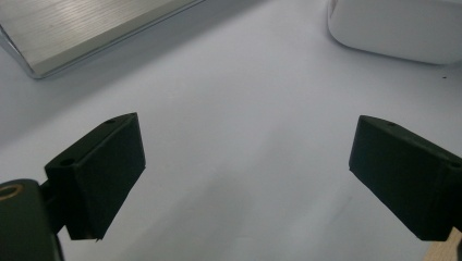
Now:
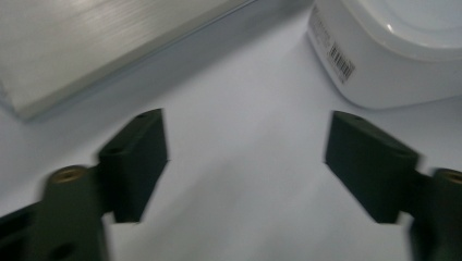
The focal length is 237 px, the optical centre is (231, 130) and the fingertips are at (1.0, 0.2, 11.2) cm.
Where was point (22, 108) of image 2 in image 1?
[35, 64]
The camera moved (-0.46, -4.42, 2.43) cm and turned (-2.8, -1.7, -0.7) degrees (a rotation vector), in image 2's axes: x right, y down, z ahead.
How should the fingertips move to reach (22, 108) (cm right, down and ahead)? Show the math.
In image 1: (35, 64)
Lens distortion: small
Corrected for the turn = (35, 64) rotated by (2.8, 1.7, 0.7) degrees = (45, 51)
Shift in y = 51 - 108 = -57 px
Pixels from centre = 51 - 130 = -79 px
Depth = (focal length × move down - pixels from centre × move ahead) / shift = (237 × (-4.42) - (-79) × 2.43) / (-57) = (-1047.54 - (-191.97)) / (-57) = -855.57 / (-57) = 15.0 cm
Right of the camera = (x - centre x) × depth / focal length = (22 - 231) × 15.0 / 237 = -13.2 cm
Down from the camera = (y - centre y) × depth / focal length = (108 - 130) × 15.0 / 237 = -1.4 cm
Offset = (right, down, depth) - fingertips = (-13.2, -1.4, 15.0) - (1.0, 0.2, 11.2) = (-14.2, -1.6, 3.8) cm
Between the fingers? no
